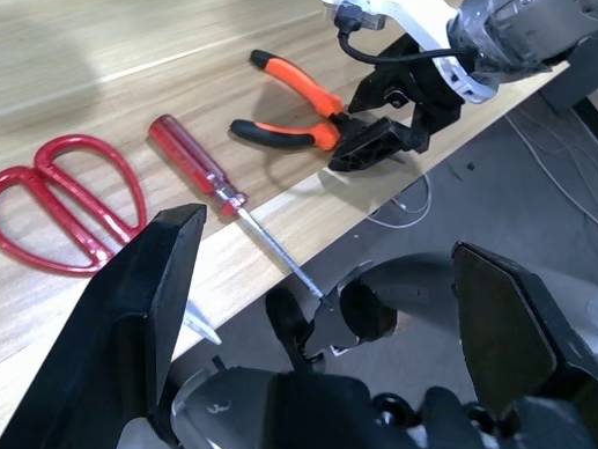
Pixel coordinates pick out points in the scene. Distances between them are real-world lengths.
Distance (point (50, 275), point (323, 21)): 341 mm
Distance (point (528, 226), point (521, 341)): 1502 mm
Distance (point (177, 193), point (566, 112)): 1887 mm
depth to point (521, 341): 92 mm
